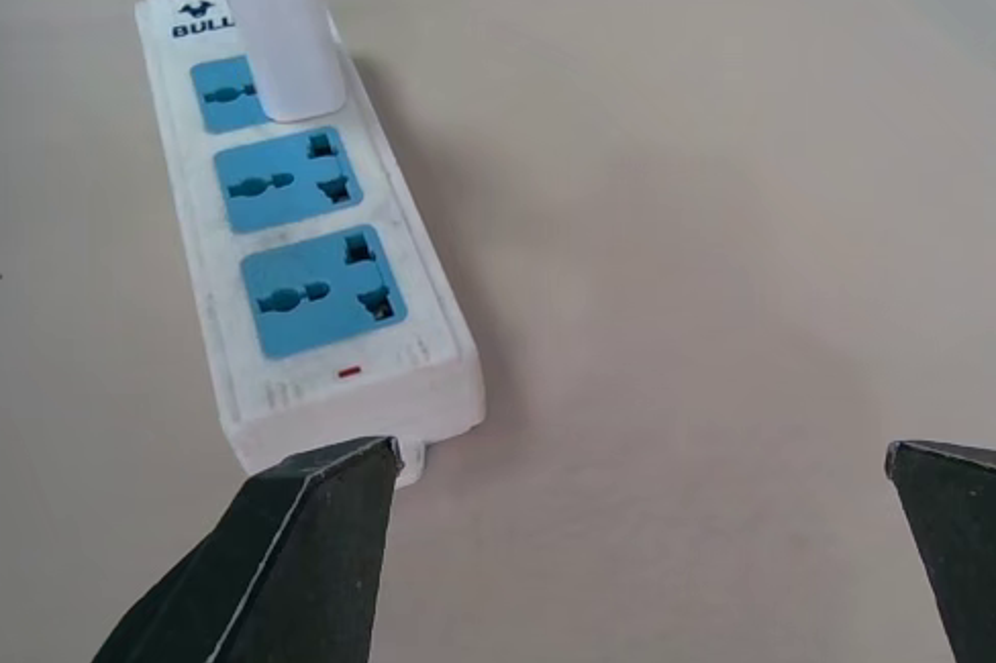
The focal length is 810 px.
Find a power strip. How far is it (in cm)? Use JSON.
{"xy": [335, 335], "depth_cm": 17.8}
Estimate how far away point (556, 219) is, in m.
0.247
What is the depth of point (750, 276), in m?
0.238
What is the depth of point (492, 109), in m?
0.275
